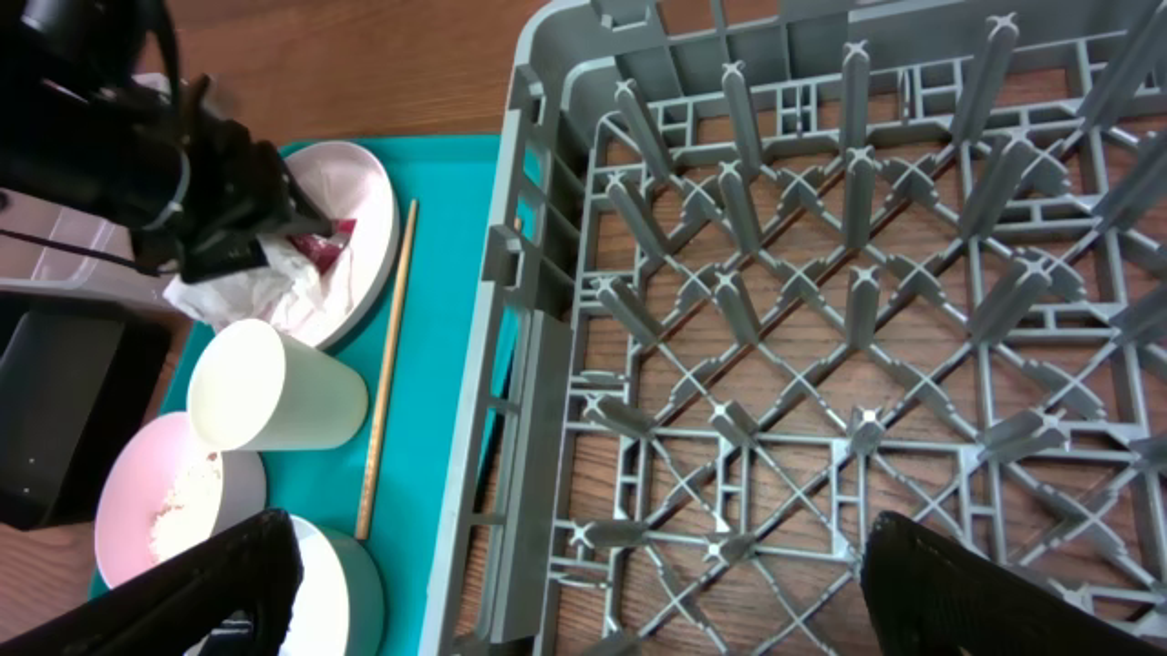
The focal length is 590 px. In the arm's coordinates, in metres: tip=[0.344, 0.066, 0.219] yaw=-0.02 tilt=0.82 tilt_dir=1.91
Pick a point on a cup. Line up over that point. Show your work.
Cup: at (278, 399)
Going straight down, the gripper lands at: (734, 533)
Error right in the picture: about -0.233 m
Error up in the picture: about 0.067 m
Picture right, in the arm's axes = (cos(yaw), sin(yaw)) = (cos(-0.02), sin(-0.02)) = (1.000, -0.020)
Picture up, in the arm's axes = (-sin(yaw), cos(yaw)) = (0.020, 1.000)
Move = error right * picture right + error up * picture up = -0.233 * (1.000, -0.020) + 0.067 * (0.020, 1.000) = (-0.232, 0.072) m
Target = tip + move = (0.344, 0.066) + (-0.232, 0.072) = (0.112, 0.138) m
Length of the move = sqrt((-0.232)^2 + 0.072^2) = 0.243 m
Lined up already (within 0.02 m)? 0.243 >= 0.02, so no
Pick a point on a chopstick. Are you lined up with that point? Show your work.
Chopstick: at (411, 225)
Going straight down, the gripper lands at: (734, 533)
Error right in the picture: about -0.220 m
Error up in the picture: about 0.214 m
Picture right, in the arm's axes = (cos(yaw), sin(yaw)) = (cos(-0.02), sin(-0.02)) = (1.000, -0.020)
Picture up, in the arm's axes = (-sin(yaw), cos(yaw)) = (0.020, 1.000)
Move = error right * picture right + error up * picture up = -0.220 * (1.000, -0.020) + 0.214 * (0.020, 1.000) = (-0.216, 0.218) m
Target = tip + move = (0.344, 0.066) + (-0.216, 0.218) = (0.128, 0.284) m
Length of the move = sqrt((-0.216)^2 + 0.218^2) = 0.307 m
Lined up (within 0.02 m)? 0.307 >= 0.02, so no
